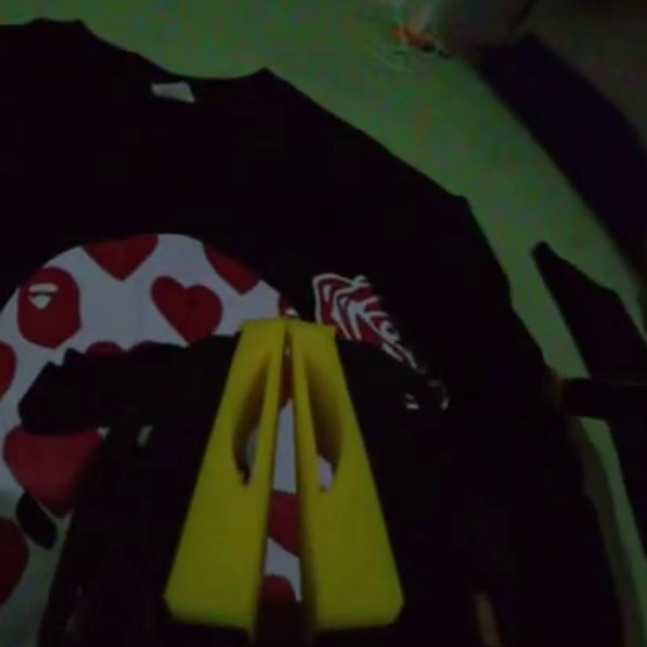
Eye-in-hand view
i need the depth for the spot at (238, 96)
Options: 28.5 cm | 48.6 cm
48.6 cm
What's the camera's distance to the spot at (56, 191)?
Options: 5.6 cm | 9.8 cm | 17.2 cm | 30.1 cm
30.1 cm
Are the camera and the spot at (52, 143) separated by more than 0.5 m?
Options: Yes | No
No
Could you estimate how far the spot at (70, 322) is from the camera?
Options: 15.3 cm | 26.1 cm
26.1 cm
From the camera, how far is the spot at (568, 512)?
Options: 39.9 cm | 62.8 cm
39.9 cm
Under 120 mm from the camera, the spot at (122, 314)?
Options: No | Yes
No
